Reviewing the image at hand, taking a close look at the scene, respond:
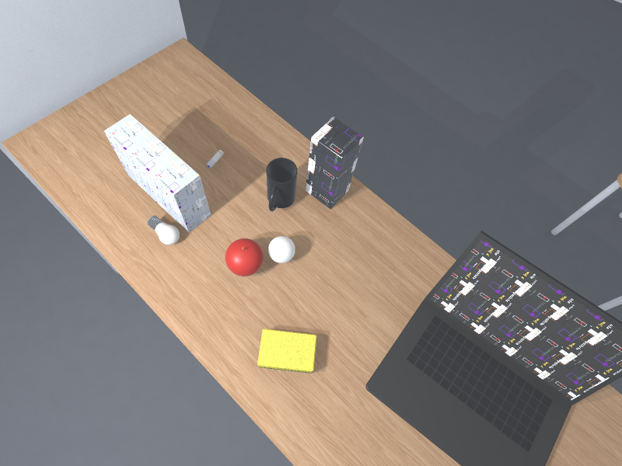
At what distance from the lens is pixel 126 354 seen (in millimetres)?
1619

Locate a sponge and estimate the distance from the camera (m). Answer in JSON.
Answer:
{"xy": [287, 351], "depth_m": 0.808}

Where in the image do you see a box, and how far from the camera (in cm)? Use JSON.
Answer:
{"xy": [332, 161], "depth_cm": 83.9}

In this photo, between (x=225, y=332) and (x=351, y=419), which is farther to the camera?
(x=225, y=332)

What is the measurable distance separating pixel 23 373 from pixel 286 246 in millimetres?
1308

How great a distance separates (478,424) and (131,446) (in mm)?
1226

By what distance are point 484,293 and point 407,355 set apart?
189 mm

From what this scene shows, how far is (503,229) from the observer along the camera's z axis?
198.0 cm

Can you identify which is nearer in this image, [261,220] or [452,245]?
[261,220]

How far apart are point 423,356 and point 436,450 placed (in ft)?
0.54

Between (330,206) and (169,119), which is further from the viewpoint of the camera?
(169,119)

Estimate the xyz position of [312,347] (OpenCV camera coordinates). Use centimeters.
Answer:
(0.2, 21.8, 81.5)

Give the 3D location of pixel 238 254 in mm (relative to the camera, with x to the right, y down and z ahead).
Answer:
(-143, 42, 843)

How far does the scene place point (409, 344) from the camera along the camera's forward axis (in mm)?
847

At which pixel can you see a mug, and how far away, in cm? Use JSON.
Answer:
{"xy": [281, 190], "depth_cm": 90.8}

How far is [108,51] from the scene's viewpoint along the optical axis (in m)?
1.05

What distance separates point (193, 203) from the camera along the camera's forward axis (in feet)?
2.84

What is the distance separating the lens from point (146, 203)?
0.96 meters

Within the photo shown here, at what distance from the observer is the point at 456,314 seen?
0.86 meters

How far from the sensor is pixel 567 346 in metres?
0.77
